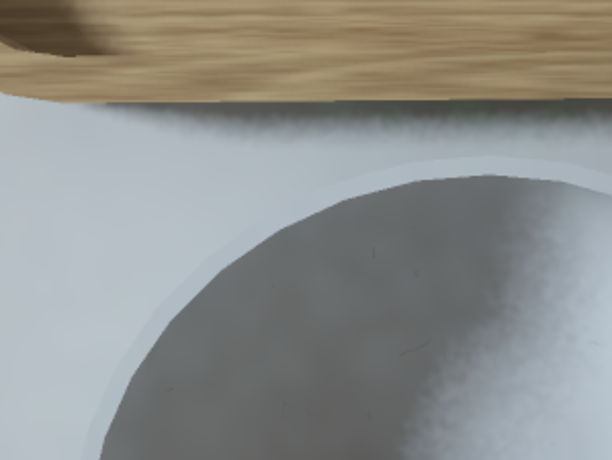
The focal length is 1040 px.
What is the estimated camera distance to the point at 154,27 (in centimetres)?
19.5

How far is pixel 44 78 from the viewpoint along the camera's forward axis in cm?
18.4

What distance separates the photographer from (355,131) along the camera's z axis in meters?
0.20

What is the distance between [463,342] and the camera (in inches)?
7.89

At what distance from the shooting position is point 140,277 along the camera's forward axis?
204 millimetres

